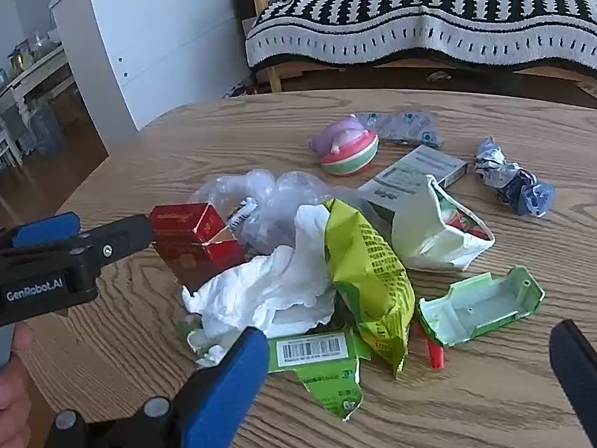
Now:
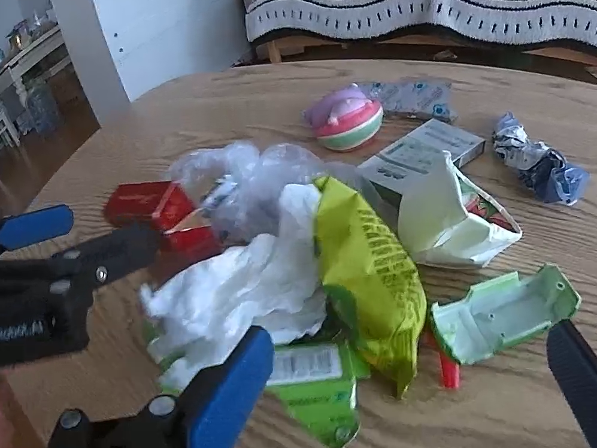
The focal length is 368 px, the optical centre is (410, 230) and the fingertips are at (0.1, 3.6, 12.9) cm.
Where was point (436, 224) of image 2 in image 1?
[421, 235]
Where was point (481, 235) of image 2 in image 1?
[457, 243]
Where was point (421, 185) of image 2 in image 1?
[409, 204]
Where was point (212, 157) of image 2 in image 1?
[236, 183]
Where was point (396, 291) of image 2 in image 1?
[388, 284]
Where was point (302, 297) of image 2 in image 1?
[315, 295]
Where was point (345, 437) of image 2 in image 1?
[350, 408]
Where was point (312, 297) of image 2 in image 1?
[324, 295]
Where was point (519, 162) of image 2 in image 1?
[495, 181]
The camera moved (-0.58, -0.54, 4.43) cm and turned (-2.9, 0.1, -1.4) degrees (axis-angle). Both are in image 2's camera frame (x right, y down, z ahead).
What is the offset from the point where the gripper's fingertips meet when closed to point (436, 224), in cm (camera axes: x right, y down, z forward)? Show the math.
Match in image 1: (421, 235)
Lens distortion: too large to triangulate
Depth by eye ≈ 17.9 cm
Right of the camera = (x − centre x) × depth / focal length = (436 − 410) × 17.9 / 368 = 1.3 cm
Down from the camera = (y − centre y) × depth / focal length = (224 − 230) × 17.9 / 368 = -0.3 cm
Offset = (right, down, depth) − fingertips = (1.3, -0.3, 17.9) − (0.1, 3.6, 12.9) = (1.2, -3.9, 5.0) cm
Between the fingers? no
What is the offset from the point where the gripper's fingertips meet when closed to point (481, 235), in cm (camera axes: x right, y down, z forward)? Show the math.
Match in image 1: (457, 243)
Lens distortion: small
With the camera's turn undone = (457, 243) rotated by (2.9, -0.1, 1.4) degrees = (456, 226)
Parallax in x = 456 − 481 = -25 px
Pixels from centre = 456 − 410 = 46 px
Depth = (focal length × move right − pixels from centre × move ahead) / parallax = (368 × (-0.58) − 46 × 4.43) / (-25) = (-213.44 − 203.78) / (-25) = -417.22 / (-25) = 16.7 cm
Right of the camera = (x − centre x) × depth / focal length = (481 − 410) × 16.7 / 368 = 3.2 cm
Down from the camera = (y − centre y) × depth / focal length = (235 − 230) × 16.7 / 368 = 0.2 cm
Offset = (right, down, depth) − fingertips = (3.2, 0.2, 16.7) − (0.1, 3.6, 12.9) = (3.1, -3.4, 3.8) cm
Between the fingers? no
